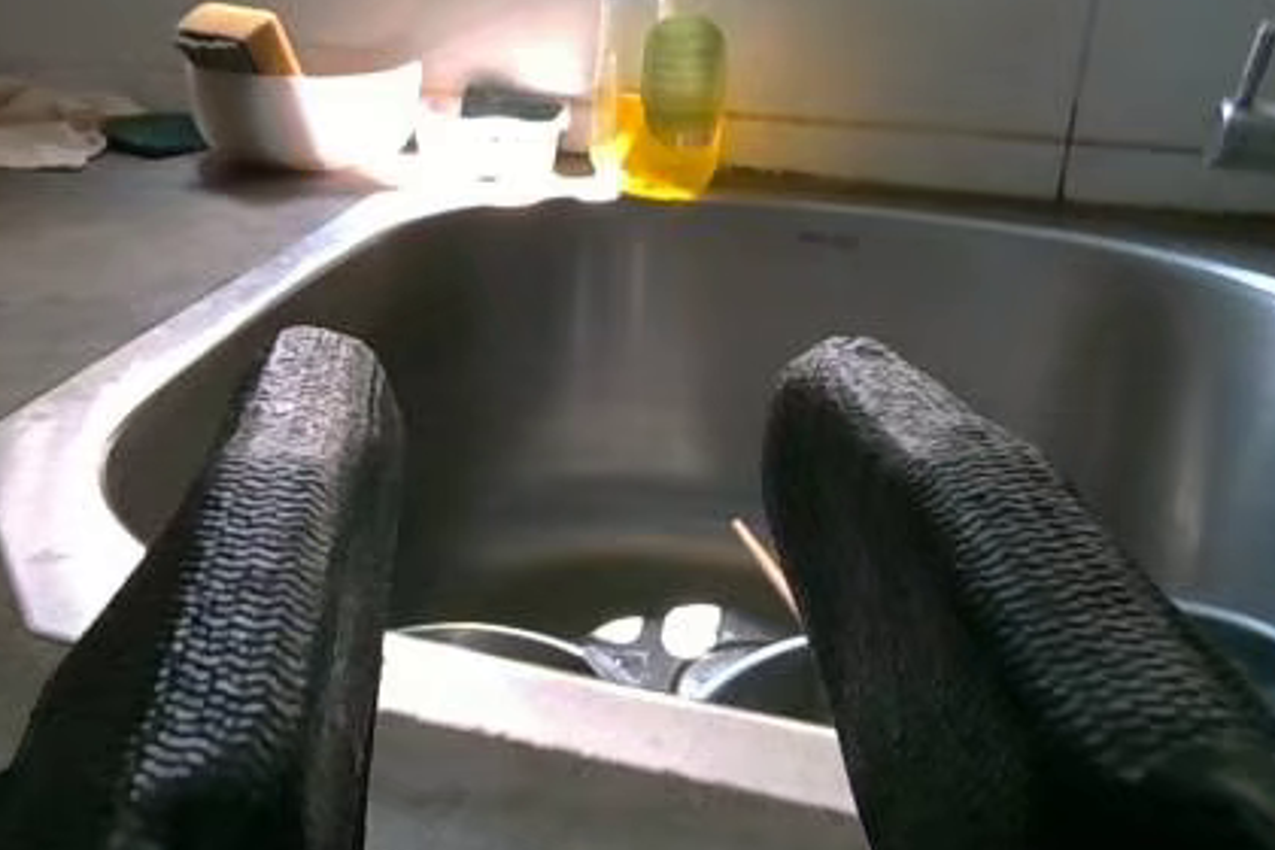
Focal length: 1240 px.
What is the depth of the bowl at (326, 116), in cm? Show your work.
True size ≈ 12.0 cm
Opposite edges: (195, 116), (414, 116)
Apparent size = 414 − 195 = 219 px
Distance from the camera = focal length × true size ÷ apparent size = 1240 × 12.0 ÷ 219 = 67.9 cm
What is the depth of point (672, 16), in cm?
63.5
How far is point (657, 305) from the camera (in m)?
0.668
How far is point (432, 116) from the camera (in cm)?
68.9
